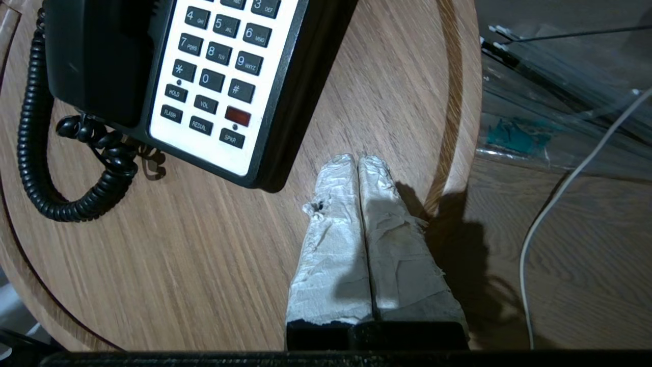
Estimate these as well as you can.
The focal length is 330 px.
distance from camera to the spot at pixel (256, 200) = 8.5 inches
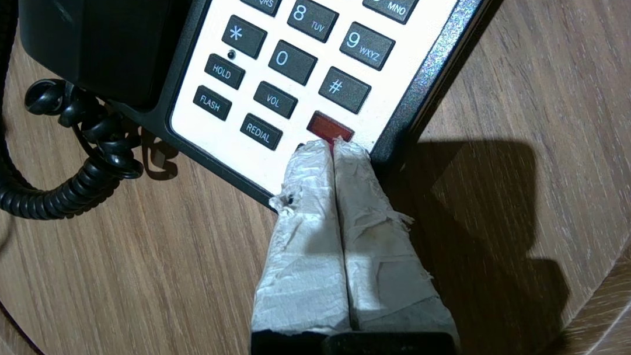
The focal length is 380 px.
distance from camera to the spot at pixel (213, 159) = 5.6 inches
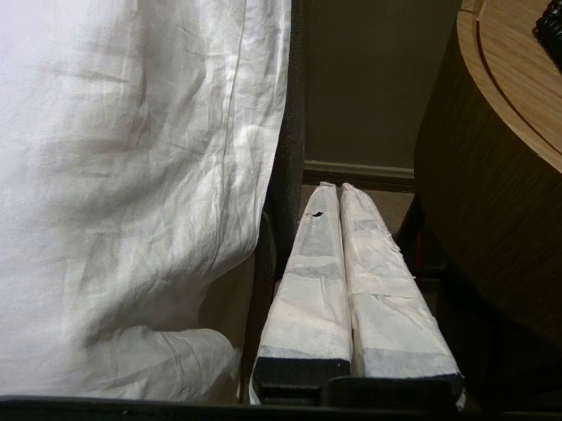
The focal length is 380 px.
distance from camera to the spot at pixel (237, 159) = 9.9 inches
